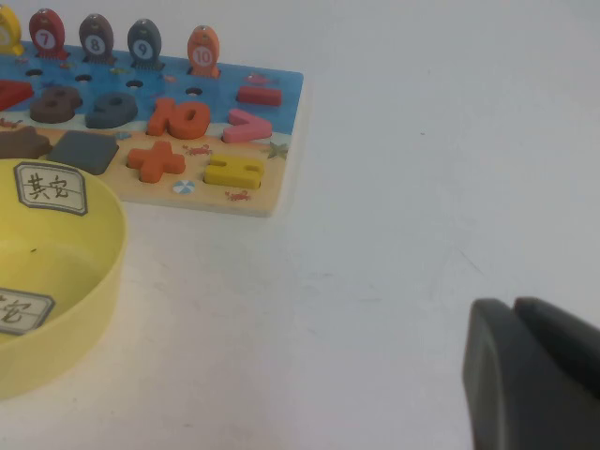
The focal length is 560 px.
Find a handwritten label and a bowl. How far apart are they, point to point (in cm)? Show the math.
Handwritten label: at (47, 187), depth ≈ 28.4 cm
Bowl: at (63, 224), depth ≈ 29.3 cm
Gap in the image plane ≈ 1.9 cm
Depth gap = 29.3 - 28.4 = 0.9 cm
Straight-line distance = √(gap in the image plane² + depth gap²) = √(1.9² + 0.9²) = 2.1 cm
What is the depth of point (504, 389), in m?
0.082
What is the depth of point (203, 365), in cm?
25.2
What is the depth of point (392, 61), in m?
0.500
